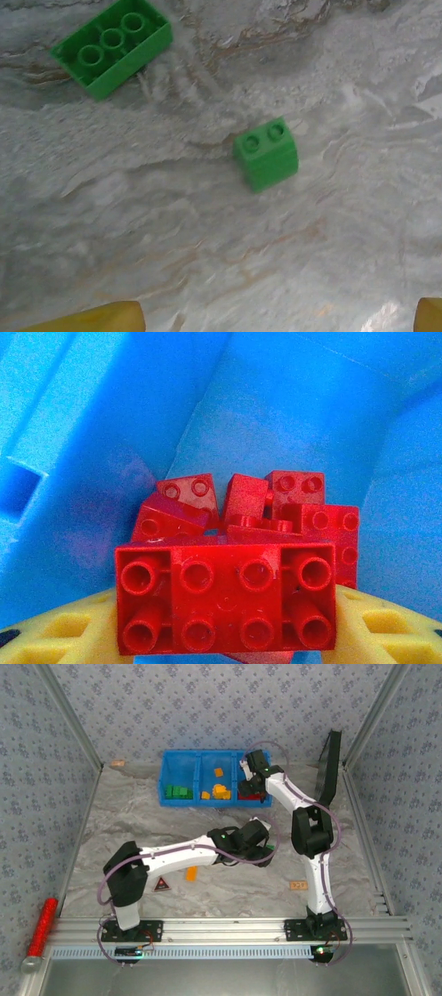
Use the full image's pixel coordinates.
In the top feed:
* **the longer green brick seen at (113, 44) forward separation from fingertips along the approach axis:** 0.16 metres
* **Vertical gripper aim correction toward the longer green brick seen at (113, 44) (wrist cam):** up
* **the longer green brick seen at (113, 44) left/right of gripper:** left
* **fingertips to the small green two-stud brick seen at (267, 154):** 0.12 metres
